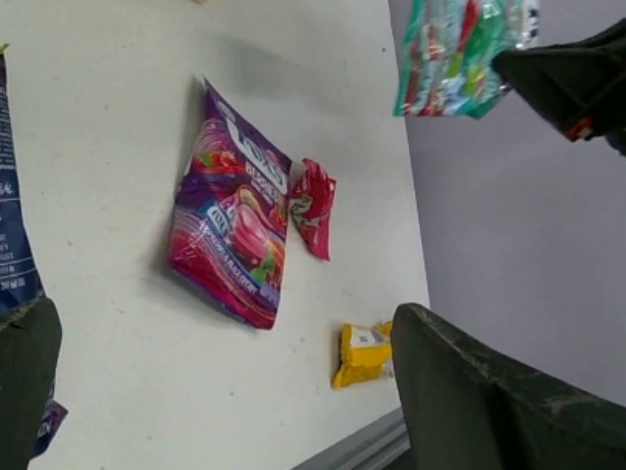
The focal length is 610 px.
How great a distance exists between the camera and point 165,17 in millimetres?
460

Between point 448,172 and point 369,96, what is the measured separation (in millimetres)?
191

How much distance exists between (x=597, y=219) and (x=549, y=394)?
30.83 inches

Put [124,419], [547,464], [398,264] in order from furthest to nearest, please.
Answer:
1. [398,264]
2. [124,419]
3. [547,464]

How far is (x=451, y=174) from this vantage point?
889 millimetres

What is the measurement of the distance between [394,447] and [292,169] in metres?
0.335

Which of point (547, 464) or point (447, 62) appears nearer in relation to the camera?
point (547, 464)

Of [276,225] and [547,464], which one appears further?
[276,225]

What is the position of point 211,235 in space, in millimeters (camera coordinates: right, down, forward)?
(-72, 0, 428)

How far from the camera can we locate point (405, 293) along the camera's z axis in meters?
0.785

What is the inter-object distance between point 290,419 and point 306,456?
4.1 centimetres

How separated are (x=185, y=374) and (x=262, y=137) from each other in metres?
0.224

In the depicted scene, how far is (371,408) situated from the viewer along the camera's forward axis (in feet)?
2.179

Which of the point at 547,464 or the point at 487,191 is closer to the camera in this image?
the point at 547,464

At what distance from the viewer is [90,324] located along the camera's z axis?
364 mm

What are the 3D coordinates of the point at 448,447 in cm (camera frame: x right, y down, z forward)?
(2.4, 3.7, 10.9)

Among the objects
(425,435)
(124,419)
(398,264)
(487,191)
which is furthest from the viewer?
(487,191)

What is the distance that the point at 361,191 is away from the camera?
716 mm

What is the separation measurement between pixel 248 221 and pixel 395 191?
1.209ft

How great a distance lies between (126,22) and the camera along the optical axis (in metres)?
0.424

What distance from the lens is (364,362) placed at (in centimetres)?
62.8

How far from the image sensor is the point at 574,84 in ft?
1.660

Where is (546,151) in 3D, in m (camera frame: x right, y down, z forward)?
(0.301, -0.109, 0.830)
